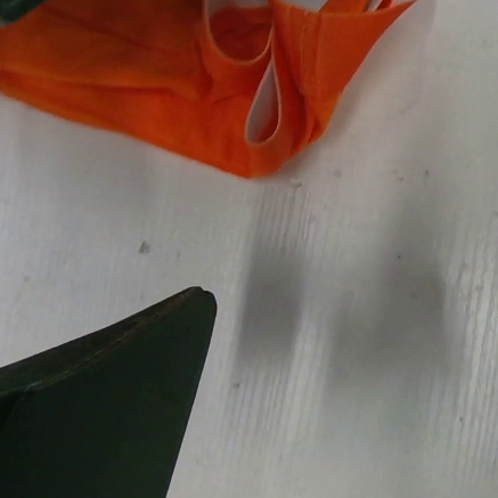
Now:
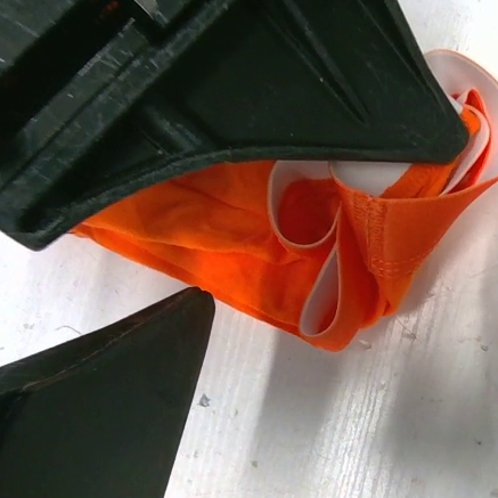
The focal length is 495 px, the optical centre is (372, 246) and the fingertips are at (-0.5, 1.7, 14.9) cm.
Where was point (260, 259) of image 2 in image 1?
[185, 98]
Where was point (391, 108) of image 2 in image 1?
out of view
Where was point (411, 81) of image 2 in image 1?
out of view
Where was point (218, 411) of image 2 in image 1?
[159, 257]
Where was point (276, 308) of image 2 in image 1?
[204, 145]
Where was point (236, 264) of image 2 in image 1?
[161, 105]
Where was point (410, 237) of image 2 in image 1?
[340, 54]
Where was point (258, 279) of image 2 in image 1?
[184, 119]
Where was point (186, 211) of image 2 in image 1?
[103, 52]
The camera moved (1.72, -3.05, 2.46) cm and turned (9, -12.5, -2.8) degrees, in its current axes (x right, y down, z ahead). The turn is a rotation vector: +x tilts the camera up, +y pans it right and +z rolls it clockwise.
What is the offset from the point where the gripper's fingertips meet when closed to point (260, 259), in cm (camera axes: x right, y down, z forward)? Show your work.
In image 1: (185, 98)
Lens distortion: small
Without the rotation = (185, 98) rotated by (-9, 12.5, 2.8) degrees = (310, 180)
Shift in y = 180 - 259 = -79 px
Pixels from centre = 180 - 246 = -66 px
Depth = (focal length * move down - pixels from centre * move ahead) / shift = (495 * (-3.05) - (-66) * 2.46) / (-79) = (-1509.75 - (-162.36)) / (-79) = -1347.39 / (-79) = 17.1 cm
Right of the camera = (x - centre x) * depth / focal length = (260 - 372) * 17.1 / 495 = -3.9 cm
Down from the camera = (y - centre y) * depth / focal length = (259 - 246) * 17.1 / 495 = 0.4 cm
From the fingertips = (right, down, depth) - fingertips = (-3.9, 0.4, 17.1) - (-0.5, 1.7, 14.9) = (-3.4, -1.3, 2.2) cm
Is that point where the fingertips would close? no
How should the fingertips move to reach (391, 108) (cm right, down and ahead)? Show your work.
In image 1: out of view, so can't triangulate
Depth ≈ 13.5 cm
Right of the camera = (x - centre x) * depth / focal length = (391 - 372) * 13.5 / 495 = 0.5 cm
Down from the camera = (y - centre y) * depth / focal length = (108 - 246) * 13.5 / 495 = -3.8 cm
From the fingertips = (right, down, depth) - fingertips = (0.5, -3.8, 13.5) - (-0.5, 1.7, 14.9) = (1.0, -5.5, -1.4) cm
Is that point where the fingertips would close? no
